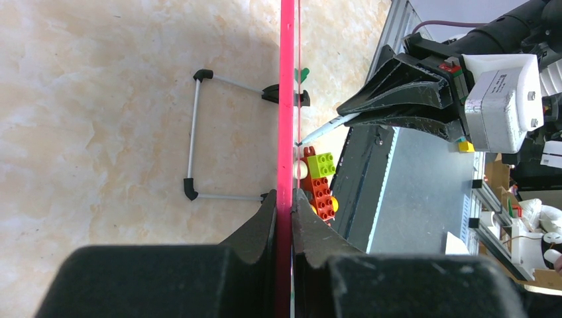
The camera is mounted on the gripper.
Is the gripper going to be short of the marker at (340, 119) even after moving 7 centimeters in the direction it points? yes
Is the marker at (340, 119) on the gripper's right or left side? right
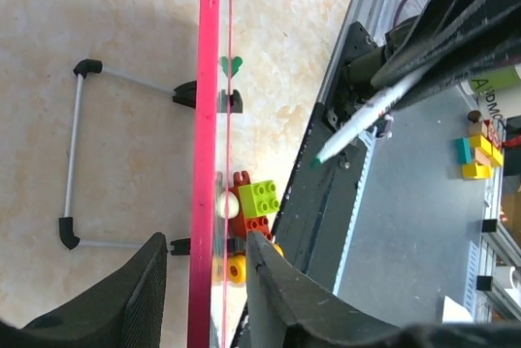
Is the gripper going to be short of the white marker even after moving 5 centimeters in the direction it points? yes
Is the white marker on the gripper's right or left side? right
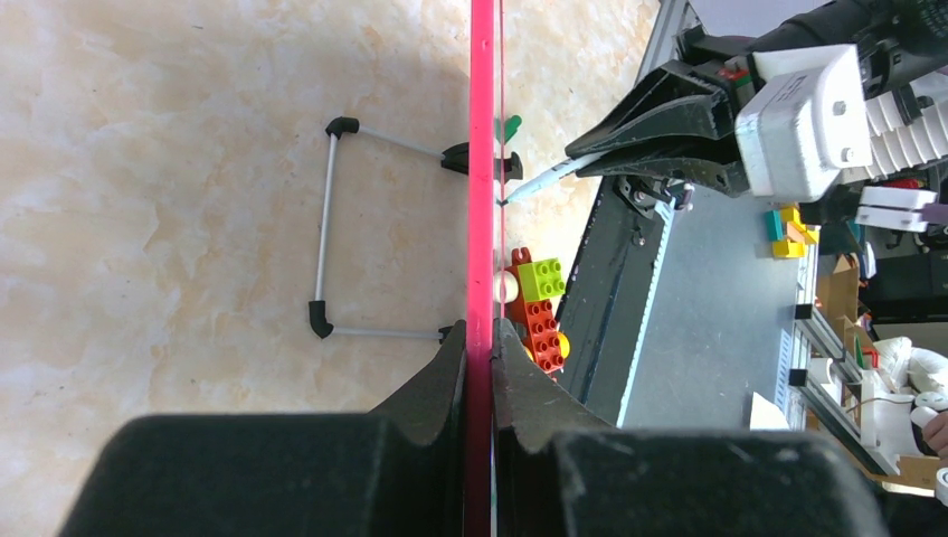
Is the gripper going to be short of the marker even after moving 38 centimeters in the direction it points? no
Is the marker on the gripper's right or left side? right
